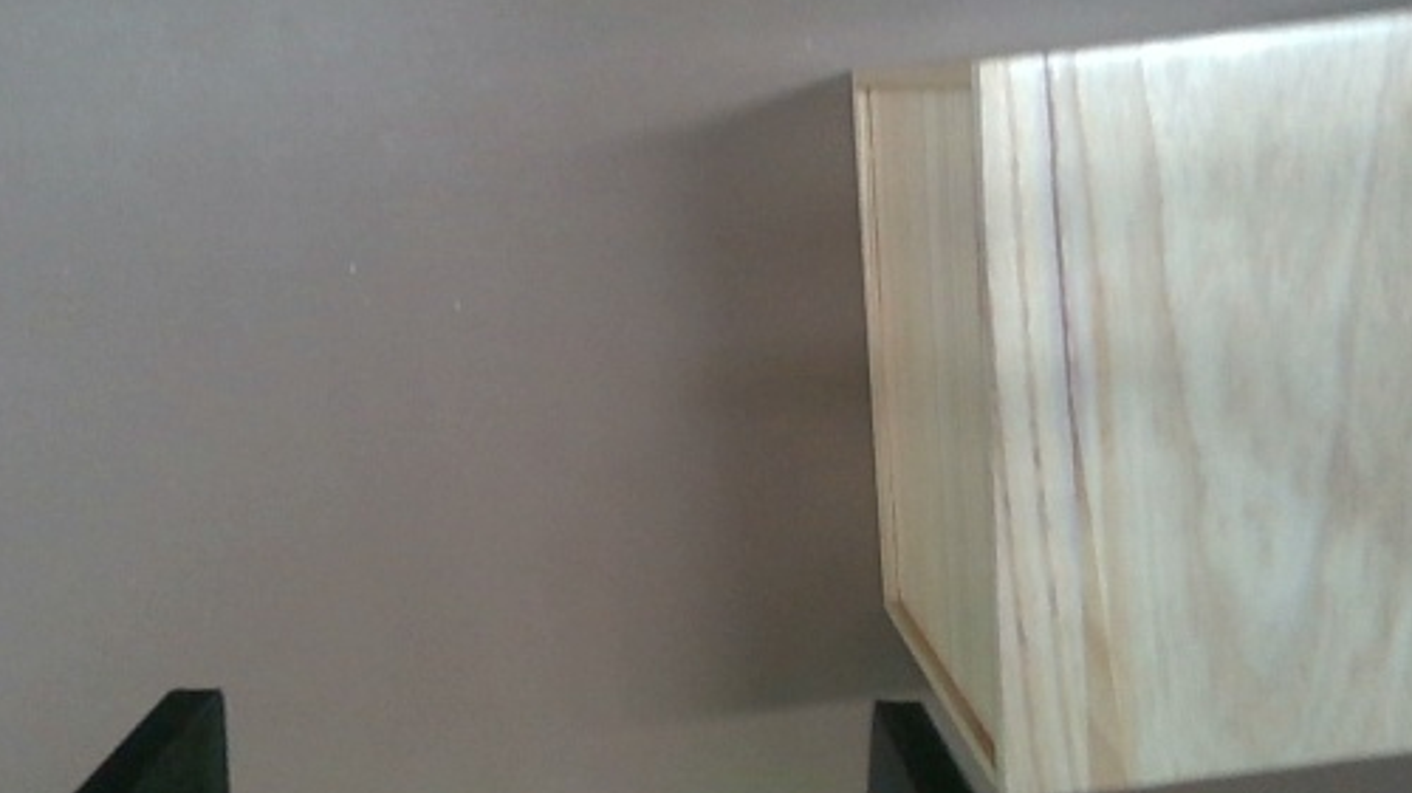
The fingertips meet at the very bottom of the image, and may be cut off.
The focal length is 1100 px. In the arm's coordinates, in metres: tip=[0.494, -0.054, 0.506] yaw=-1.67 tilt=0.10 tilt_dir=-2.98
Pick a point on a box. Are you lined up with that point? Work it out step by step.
Box: at (1201, 402)
Where the gripper would land: (580, 298)
Offset right in the image ≈ 0.272 m
Offset up in the image ≈ -0.022 m
Image right, in the arm's axes = (cos(yaw), sin(yaw)) = (cos(-1.67), sin(-1.67)) = (-0.099, -0.995)
Image up, in the arm's axes = (-sin(yaw), cos(yaw)) = (0.995, -0.099)
Move = offset right × image right + offset up × image up = 0.272 × (-0.099, -0.995) + (-0.022) × (0.995, -0.099) = (-0.049, -0.268) m
Goal = tip + move = (0.494, -0.054) + (-0.049, -0.268) = (0.445, -0.322) m
Length of the move = √((-0.049)² + (-0.268)²) = 0.272 m
Lined up (within 0.02 m)? 0.272 ≥ 0.02, so no
